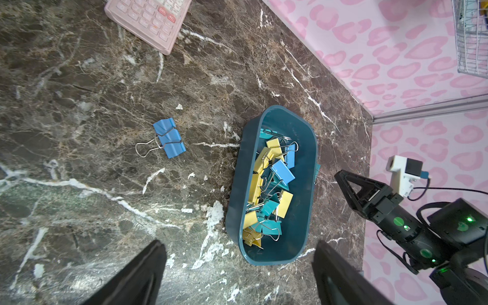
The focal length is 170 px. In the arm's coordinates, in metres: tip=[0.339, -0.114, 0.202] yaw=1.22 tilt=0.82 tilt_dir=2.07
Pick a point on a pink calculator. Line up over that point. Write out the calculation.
Pink calculator: at (151, 19)
Where the gripper would land: (163, 202)
Gap right in the image: about -0.031 m
Gap up in the image: about 0.235 m
Image right, in the arm's axes = (cos(yaw), sin(yaw)) = (cos(1.22), sin(1.22)) = (0.344, 0.939)
Image up, in the arm's axes = (-sin(yaw), cos(yaw)) = (-0.939, 0.344)
Move = gap right * image right + gap up * image up = -0.031 * (0.344, 0.939) + 0.235 * (-0.939, 0.344) = (-0.231, 0.052) m
Goal = tip + move = (0.339, -0.114) + (-0.231, 0.052) = (0.108, -0.062) m
Length of the move = sqrt((-0.231)^2 + 0.052^2) = 0.237 m
Lined up before moving (within 0.02 m)? 0.237 >= 0.02, so no
